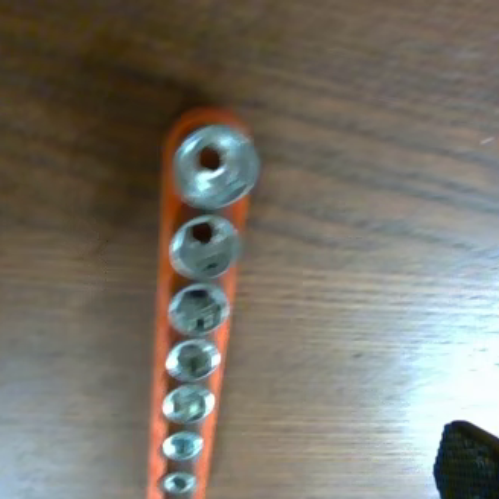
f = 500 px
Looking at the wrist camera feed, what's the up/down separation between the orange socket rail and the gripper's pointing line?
According to the wrist camera, the orange socket rail sits relative to the claw's center line at 40 millimeters up.
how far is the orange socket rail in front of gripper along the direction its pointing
The gripper's remaining advance to be level with the orange socket rail is 24 millimeters.
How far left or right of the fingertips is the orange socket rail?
Lining my fingers up with the orange socket rail takes a sideways move of 4 millimeters to the left.
